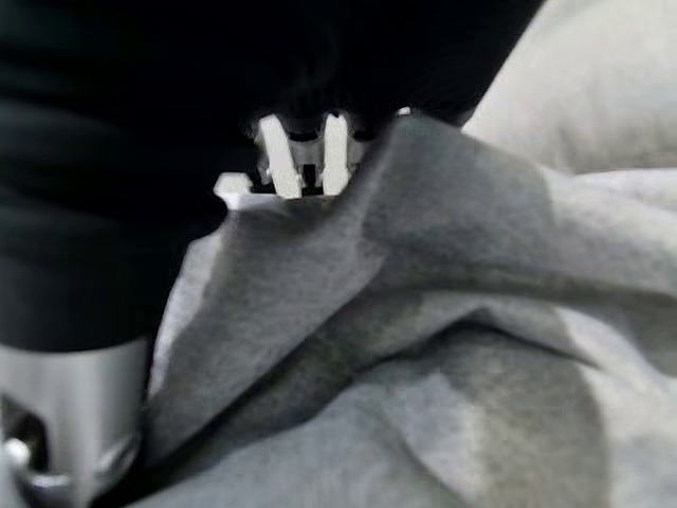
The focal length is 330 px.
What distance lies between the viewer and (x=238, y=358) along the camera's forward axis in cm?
7.5

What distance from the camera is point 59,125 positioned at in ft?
0.142

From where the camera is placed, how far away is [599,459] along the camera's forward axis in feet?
0.240

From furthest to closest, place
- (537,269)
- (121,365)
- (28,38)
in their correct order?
(537,269) > (121,365) > (28,38)

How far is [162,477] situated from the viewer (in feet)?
0.234

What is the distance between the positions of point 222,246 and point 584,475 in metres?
0.098

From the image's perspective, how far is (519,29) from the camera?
6.7 centimetres

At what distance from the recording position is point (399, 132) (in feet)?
0.275

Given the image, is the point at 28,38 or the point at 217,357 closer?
the point at 28,38

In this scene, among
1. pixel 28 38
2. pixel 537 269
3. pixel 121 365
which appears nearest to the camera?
pixel 28 38

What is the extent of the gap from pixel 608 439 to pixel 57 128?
11.5 centimetres

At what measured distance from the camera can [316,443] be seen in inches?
2.64

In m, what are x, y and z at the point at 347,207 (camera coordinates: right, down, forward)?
(0.006, -0.015, 0.082)

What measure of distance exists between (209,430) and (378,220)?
6.2cm

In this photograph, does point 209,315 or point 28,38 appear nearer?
point 28,38

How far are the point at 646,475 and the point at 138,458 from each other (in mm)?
109

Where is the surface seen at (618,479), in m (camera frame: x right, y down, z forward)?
(0.065, 0.046, 0.072)

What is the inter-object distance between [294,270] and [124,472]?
0.053 meters

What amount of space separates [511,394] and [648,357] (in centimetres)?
3.7

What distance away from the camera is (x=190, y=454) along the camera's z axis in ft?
0.242

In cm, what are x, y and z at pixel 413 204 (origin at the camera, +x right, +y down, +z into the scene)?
(2.3, -1.6, 8.3)

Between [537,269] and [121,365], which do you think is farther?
[537,269]

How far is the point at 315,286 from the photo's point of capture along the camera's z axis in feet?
0.259
